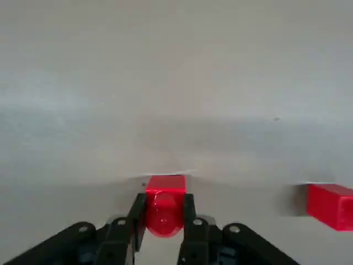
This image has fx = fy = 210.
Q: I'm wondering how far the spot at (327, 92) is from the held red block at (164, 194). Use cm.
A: About 17.6 centimeters.
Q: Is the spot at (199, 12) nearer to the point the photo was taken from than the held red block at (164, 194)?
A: No
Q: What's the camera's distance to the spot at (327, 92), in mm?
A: 197 millimeters from the camera.
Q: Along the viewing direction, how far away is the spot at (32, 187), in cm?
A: Its depth is about 17.8 centimeters.
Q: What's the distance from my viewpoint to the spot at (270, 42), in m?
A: Depth: 0.190 meters.
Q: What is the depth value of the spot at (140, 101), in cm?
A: About 18.2 centimeters.
